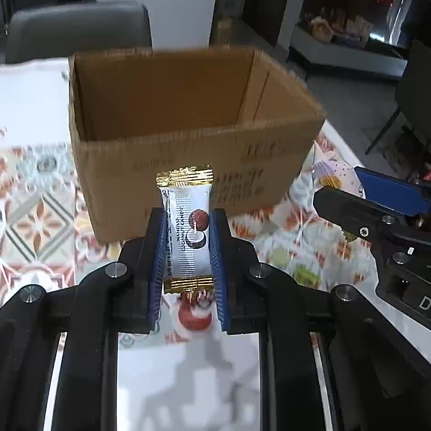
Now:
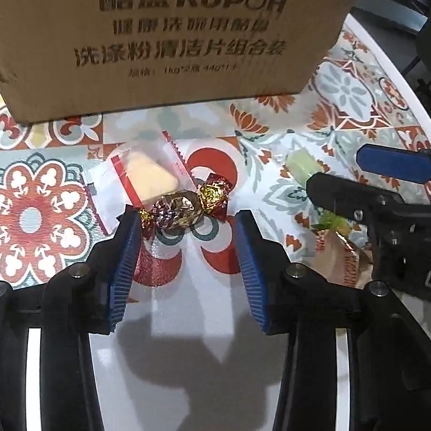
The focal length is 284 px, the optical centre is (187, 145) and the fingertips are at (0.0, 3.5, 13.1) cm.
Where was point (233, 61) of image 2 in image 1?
[233, 202]
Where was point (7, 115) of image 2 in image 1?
[88, 237]
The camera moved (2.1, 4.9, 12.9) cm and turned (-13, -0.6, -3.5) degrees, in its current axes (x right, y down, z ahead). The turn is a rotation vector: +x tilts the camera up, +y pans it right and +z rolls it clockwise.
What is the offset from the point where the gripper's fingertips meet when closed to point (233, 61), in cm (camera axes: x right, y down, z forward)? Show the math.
Match in image 1: (233, 202)
Lens distortion: small
Without the rotation = (233, 202) rotated by (13, 0.6, 3.5) degrees = (234, 140)
Parallax in y = 140 − 61 = 79 px
Pixels from centre = 140 − 145 = -5 px
Depth = (focal length × move down − pixels from centre × move ahead) ÷ parallax = (284 × 4.9 − (-5) × 12.9) ÷ 79 = (1391.6 − (-64.5)) ÷ 79 = 1456.1 ÷ 79 = 18.4 cm
Right of the camera ≈ 3.1 cm
Down from the camera ≈ -5.7 cm
Offset = (right, down, depth) − fingertips = (3.1, -5.7, 18.4) − (0.0, 3.5, 13.1) = (3.1, -9.2, 5.3) cm
Is that point where the fingertips would close? no
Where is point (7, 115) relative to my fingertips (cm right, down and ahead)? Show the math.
Match in image 1: (88, 237)
Lens distortion: too large to triangulate
Estimated depth ≈ 17.8 cm
Right of the camera ≈ -13.3 cm
Down from the camera ≈ -2.3 cm
Offset = (right, down, depth) − fingertips = (-13.3, -2.3, 17.8) − (0.0, 3.5, 13.1) = (-13.3, -5.8, 4.7) cm
Is that point where the fingertips would close? no
